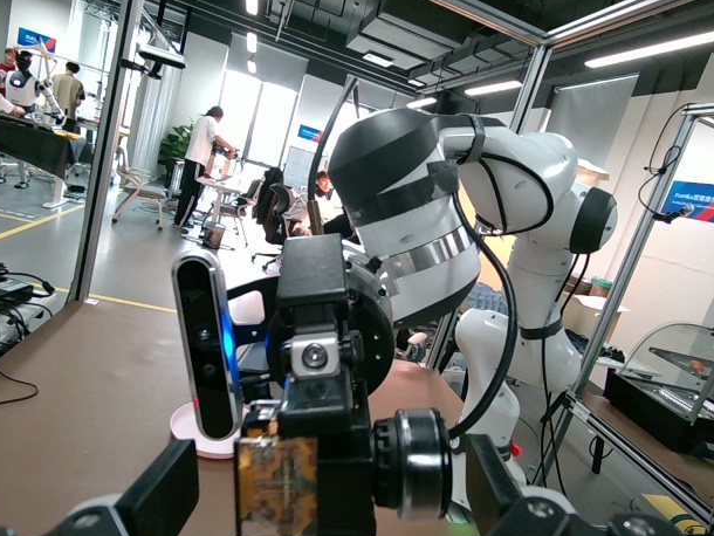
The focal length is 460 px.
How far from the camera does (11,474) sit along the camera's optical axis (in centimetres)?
69.2

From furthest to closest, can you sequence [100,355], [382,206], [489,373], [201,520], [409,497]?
[100,355], [489,373], [201,520], [382,206], [409,497]

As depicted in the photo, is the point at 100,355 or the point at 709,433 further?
the point at 709,433

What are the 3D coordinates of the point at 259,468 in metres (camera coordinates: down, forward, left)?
(0.071, 0.160, 0.035)

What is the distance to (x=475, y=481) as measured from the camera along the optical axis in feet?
0.435

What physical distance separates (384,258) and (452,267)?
2.32 inches

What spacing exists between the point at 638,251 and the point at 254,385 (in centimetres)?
189.6

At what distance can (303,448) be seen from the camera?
0.160m

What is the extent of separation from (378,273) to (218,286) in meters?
0.166

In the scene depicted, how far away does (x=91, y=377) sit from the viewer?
98.8 centimetres

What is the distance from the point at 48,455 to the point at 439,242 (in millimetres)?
759

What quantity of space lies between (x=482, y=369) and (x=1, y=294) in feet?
3.796

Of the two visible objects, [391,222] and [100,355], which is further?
[100,355]

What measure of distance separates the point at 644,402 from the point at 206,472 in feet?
5.483

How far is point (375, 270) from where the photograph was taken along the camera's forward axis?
38.5 centimetres

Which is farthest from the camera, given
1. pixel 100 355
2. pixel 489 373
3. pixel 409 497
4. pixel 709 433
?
pixel 709 433

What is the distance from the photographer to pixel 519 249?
793 millimetres

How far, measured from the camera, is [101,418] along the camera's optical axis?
87.0cm

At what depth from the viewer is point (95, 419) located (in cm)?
86.2

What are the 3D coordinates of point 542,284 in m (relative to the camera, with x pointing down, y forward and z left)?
(0.030, 0.792, -0.327)

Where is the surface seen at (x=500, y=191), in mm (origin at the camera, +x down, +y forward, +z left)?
(-101, 595, -189)

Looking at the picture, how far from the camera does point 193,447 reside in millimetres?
150

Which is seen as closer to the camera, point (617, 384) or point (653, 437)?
point (653, 437)
